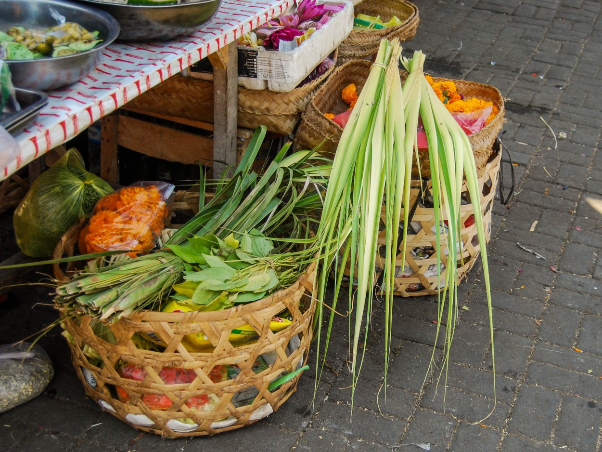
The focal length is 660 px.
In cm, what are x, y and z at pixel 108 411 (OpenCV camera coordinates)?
(-62, 60, 211)

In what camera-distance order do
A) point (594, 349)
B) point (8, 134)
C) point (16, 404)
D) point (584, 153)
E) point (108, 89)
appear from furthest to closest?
point (584, 153), point (594, 349), point (16, 404), point (108, 89), point (8, 134)

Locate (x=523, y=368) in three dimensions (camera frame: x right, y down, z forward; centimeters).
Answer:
(83, 53, 248)

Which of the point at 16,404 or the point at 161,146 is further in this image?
the point at 161,146

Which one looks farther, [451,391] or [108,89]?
[451,391]

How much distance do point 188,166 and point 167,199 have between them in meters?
0.65

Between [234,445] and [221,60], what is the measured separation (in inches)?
51.8

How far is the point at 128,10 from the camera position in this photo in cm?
185

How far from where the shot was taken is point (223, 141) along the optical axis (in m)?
2.66

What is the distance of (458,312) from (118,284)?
150cm

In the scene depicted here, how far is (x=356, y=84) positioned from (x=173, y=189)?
1.16 meters

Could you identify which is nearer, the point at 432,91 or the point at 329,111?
the point at 432,91

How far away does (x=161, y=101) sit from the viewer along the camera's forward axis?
9.03 feet

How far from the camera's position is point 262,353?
1954 millimetres

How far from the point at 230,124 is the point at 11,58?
1194 mm

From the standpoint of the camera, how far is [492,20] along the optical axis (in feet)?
20.3

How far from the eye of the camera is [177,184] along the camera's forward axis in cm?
310

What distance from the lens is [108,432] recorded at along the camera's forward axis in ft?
6.84

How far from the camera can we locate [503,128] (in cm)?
430

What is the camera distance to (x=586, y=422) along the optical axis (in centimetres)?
228

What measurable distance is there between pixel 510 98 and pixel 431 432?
3185 mm

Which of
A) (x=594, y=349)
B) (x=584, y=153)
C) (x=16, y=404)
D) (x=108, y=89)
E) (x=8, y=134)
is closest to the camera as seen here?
(x=8, y=134)

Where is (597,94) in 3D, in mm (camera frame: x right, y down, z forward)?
(2172, -960, 4885)
